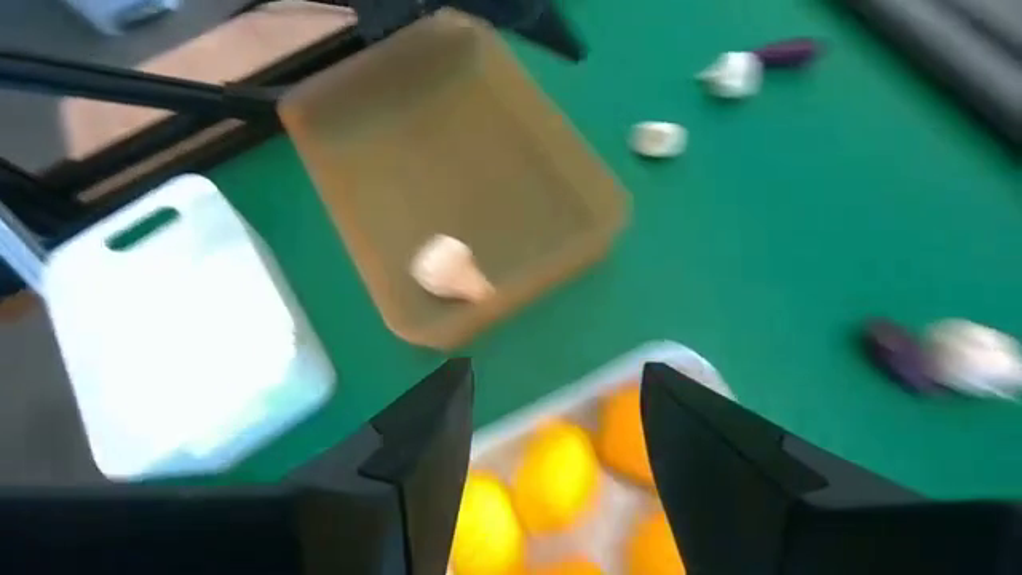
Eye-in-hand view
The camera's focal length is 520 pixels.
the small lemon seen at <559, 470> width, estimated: 4.8 cm
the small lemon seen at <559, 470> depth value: 31.1 cm
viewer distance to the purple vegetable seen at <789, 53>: 44.2 cm
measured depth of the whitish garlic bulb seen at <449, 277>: 38.5 cm
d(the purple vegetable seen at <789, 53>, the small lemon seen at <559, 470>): 39.7 cm
